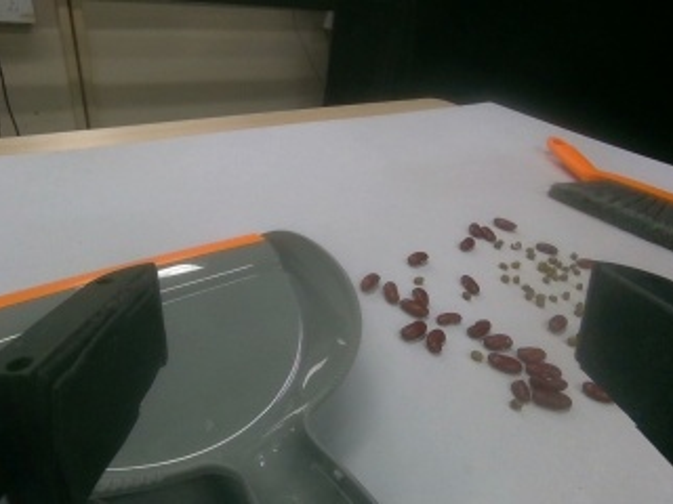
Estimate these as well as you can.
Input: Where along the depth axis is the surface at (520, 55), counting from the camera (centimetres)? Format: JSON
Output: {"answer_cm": 110.1}
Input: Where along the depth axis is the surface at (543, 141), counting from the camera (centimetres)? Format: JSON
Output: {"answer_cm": 56.7}
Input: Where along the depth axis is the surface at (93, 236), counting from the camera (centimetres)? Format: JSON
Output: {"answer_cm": 26.9}
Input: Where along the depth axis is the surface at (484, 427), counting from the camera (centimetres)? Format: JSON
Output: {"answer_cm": 19.3}
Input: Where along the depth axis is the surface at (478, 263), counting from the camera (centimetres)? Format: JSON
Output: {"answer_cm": 30.5}
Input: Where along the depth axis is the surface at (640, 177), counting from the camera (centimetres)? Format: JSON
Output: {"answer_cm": 50.4}
